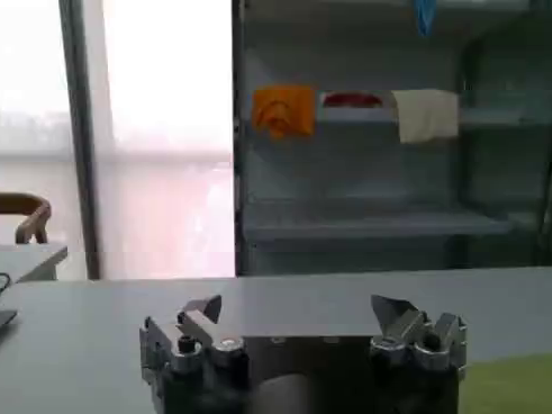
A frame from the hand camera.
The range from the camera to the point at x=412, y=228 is 119 cm.
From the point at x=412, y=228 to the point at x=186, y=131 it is 105 cm.
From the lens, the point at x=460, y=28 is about 140 cm away.
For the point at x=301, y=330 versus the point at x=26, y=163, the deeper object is the point at x=26, y=163.
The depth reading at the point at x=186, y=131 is 166 cm.
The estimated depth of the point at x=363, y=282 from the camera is 60 cm.
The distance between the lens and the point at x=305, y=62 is 147 cm.
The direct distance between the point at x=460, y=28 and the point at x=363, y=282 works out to 126 cm.
